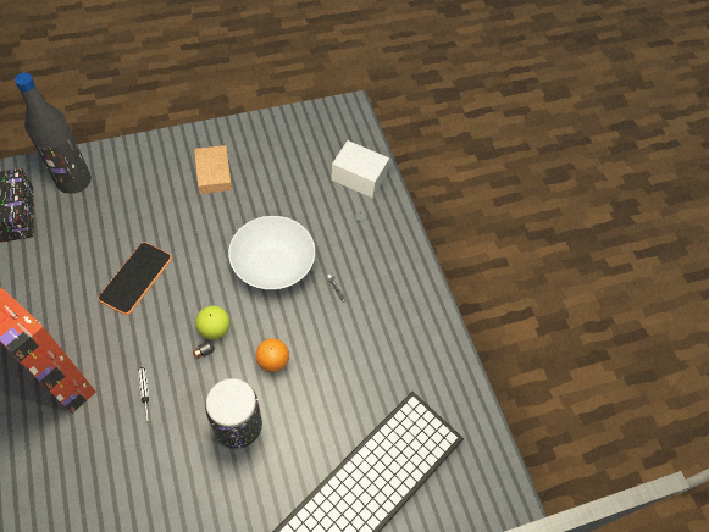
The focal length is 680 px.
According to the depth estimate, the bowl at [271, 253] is 1.44 metres from the camera.
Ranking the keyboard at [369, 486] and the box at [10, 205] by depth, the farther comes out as the box.
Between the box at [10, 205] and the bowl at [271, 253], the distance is 0.53 metres.
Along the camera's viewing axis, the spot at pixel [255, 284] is 1.37 metres out.
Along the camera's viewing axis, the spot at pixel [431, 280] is 1.43 metres out.
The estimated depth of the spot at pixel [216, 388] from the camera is 1.14 metres.
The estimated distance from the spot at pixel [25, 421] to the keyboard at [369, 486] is 0.63 metres.
